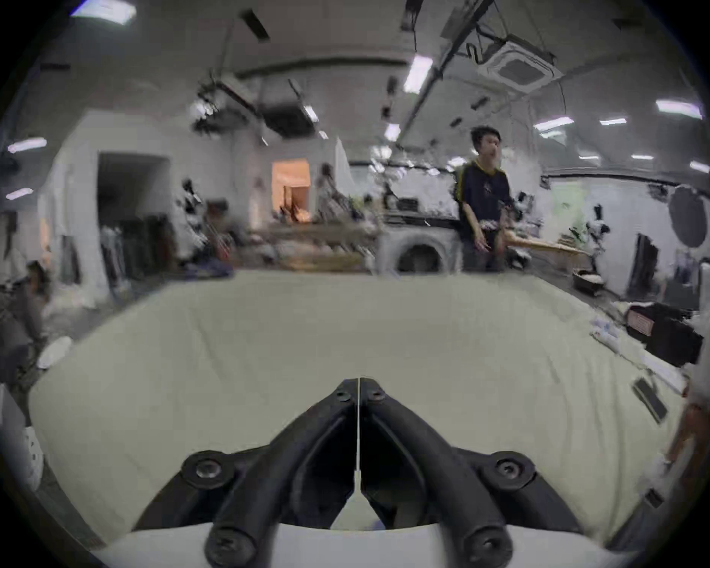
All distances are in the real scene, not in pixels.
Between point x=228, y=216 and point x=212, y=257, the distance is 2.57m.
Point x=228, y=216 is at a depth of 5.07m.
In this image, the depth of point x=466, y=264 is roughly 1.35m.
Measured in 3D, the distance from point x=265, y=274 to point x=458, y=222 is 1.33m.
